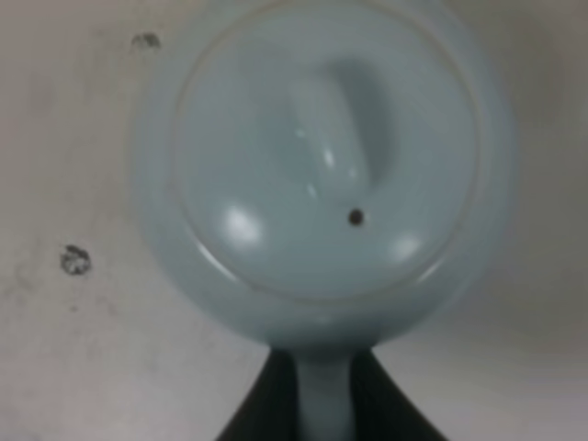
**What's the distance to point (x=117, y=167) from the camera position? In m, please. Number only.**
0.18

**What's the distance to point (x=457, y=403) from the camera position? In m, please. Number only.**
0.16

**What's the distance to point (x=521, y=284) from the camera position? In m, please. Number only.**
0.16

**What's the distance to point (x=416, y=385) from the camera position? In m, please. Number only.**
0.16

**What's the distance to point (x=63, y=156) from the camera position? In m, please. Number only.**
0.18

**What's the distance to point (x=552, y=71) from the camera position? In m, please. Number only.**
0.17

